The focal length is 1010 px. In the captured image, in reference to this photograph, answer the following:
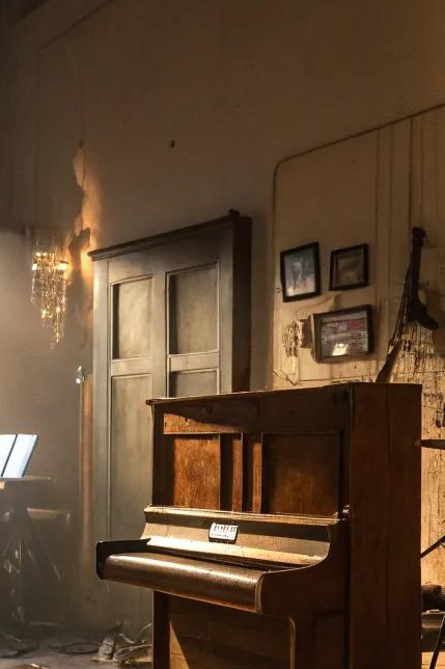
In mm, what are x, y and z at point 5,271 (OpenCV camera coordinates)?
(-1718, -476, 8192)

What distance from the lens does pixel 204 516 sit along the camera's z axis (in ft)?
13.6

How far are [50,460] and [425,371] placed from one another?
386 cm

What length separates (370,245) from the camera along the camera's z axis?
16.6 feet

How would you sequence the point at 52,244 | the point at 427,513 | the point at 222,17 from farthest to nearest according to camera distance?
the point at 52,244, the point at 222,17, the point at 427,513

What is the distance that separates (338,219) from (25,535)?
3262 millimetres

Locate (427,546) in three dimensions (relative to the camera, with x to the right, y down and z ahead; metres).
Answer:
(0.96, 0.99, 4.59)

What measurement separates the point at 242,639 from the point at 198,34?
13.2 feet

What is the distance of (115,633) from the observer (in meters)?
6.34

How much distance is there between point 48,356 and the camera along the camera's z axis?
25.8ft

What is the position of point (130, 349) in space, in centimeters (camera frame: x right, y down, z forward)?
(-63, 12, 695)

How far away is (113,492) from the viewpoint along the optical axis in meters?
6.90

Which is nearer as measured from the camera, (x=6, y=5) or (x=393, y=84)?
(x=393, y=84)

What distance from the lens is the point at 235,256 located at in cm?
590

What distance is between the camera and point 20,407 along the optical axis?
26.2 feet

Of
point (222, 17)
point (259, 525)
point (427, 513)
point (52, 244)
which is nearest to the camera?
point (259, 525)

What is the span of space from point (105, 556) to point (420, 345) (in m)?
1.75

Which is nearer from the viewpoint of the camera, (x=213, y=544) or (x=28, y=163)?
(x=213, y=544)

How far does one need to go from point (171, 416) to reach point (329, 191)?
5.21 ft

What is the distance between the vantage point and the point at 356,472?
11.9ft

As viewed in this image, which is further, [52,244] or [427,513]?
[52,244]

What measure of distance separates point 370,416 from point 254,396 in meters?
0.55

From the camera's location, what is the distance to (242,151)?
6.11 meters
